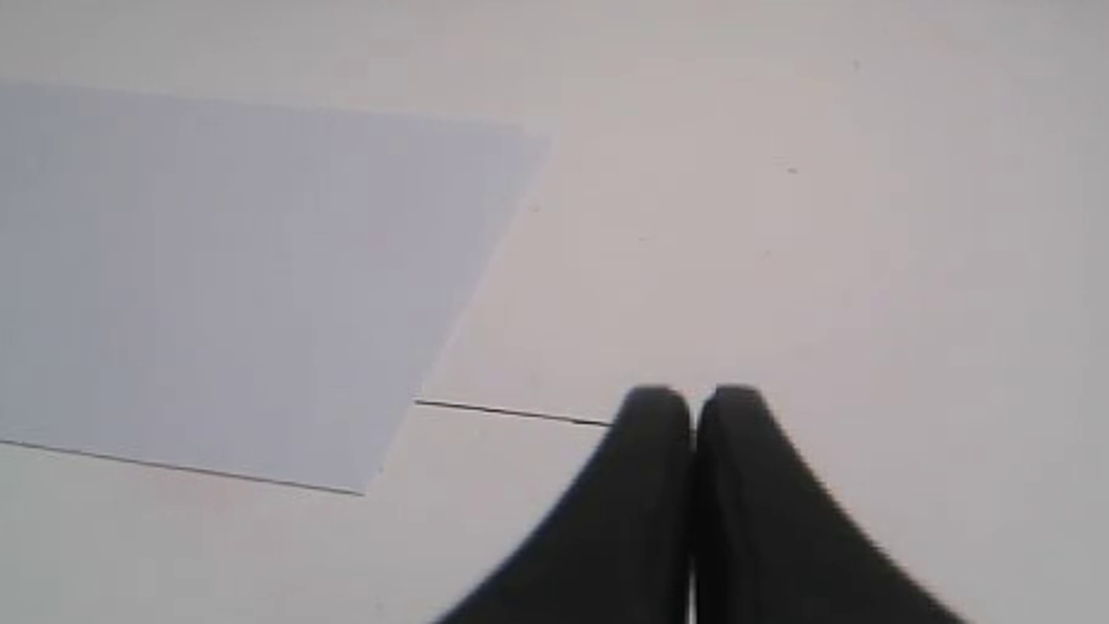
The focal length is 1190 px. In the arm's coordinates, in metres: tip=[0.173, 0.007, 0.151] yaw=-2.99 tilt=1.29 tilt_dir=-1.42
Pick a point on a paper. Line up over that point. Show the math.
Paper: at (155, 280)
Spot straight below the gripper: below the image
Gap right in the image ≈ -0.181 m
Gap up in the image ≈ 0.250 m
Image right, in the arm's axes = (cos(yaw), sin(yaw)) = (cos(-2.99), sin(-2.99)) = (-0.989, -0.151)
Image up, in the arm's axes = (-sin(yaw), cos(yaw)) = (0.151, -0.989)
Move = gap right × image right + gap up × image up = -0.181 × (-0.989, -0.151) + 0.250 × (0.151, -0.989) = (0.217, -0.220) m
Goal = tip + move = (0.173, 0.007) + (0.217, -0.220) = (0.390, -0.213) m
Distance to move = √(0.217² + (-0.220)²) = 0.309 m
Lined up to begin with (within 0.02 m)? 0.309 ≥ 0.02, so no
